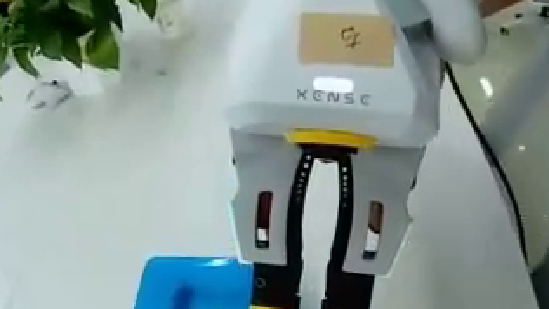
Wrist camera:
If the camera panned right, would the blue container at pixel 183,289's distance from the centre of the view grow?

yes

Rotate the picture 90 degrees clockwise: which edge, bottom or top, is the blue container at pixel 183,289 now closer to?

top

